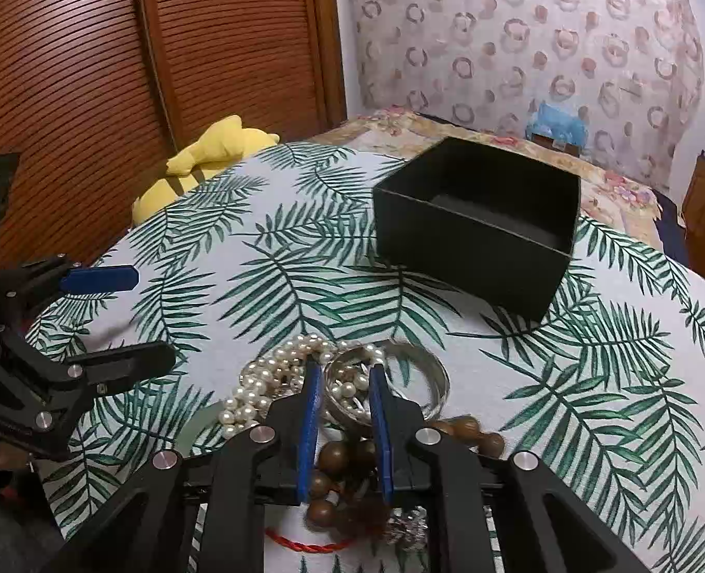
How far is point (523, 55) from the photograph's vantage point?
1310 mm

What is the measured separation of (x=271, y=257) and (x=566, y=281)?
9.14 inches

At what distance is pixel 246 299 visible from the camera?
219 millimetres

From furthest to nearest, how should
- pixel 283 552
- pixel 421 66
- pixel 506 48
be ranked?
1. pixel 421 66
2. pixel 506 48
3. pixel 283 552

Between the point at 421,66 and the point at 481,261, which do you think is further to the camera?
the point at 421,66

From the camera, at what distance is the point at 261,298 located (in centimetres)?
21.8

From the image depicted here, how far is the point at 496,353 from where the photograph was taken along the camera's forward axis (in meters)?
0.17

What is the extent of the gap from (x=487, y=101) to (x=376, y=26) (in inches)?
35.64

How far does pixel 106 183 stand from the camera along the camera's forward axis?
0.67 m

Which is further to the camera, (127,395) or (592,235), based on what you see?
(592,235)

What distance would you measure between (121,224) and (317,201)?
2.619ft

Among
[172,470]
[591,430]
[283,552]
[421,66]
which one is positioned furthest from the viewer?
[421,66]

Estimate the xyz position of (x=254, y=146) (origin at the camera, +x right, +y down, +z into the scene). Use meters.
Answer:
(-0.229, -0.329, 0.674)

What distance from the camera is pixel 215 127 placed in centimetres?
63.7

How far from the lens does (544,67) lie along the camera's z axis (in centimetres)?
128.9

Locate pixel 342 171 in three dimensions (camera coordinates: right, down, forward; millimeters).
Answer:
(-11, -132, 350)

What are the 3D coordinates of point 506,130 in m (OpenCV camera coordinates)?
(0.986, -1.002, 1.692)

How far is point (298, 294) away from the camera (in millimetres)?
218

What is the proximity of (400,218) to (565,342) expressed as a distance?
0.439ft

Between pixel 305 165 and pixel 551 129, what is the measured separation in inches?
71.29

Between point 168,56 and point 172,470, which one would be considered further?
point 168,56

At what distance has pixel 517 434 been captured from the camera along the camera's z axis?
0.13 m

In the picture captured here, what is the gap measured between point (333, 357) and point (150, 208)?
60.6cm
